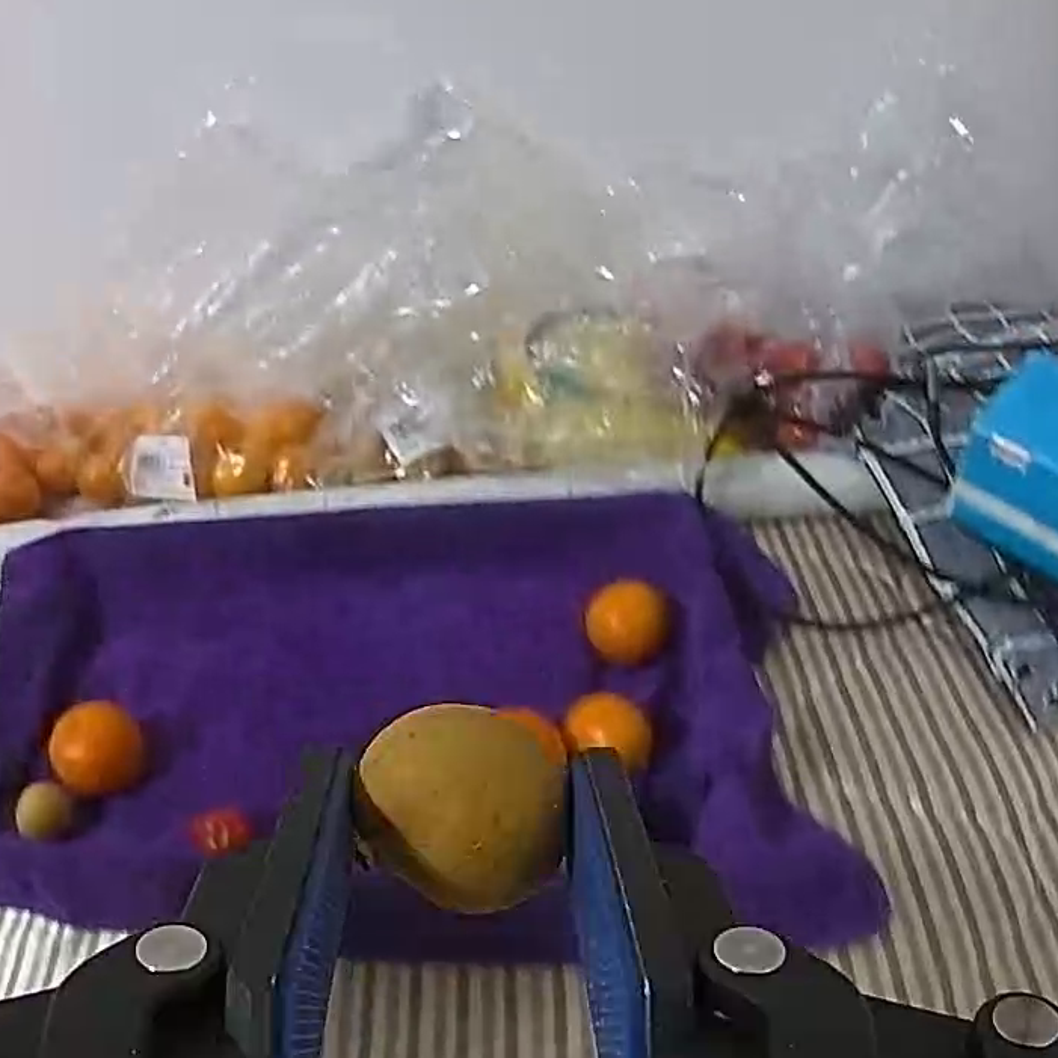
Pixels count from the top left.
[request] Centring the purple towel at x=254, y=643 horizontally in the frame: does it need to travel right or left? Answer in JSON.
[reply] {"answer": "right"}
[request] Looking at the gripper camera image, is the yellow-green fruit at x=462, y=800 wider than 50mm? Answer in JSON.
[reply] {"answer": false}
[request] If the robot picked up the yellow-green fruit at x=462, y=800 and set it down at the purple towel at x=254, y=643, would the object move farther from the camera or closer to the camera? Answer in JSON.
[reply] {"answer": "farther"}
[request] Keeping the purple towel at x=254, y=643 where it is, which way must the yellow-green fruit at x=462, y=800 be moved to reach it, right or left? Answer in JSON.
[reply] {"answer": "left"}
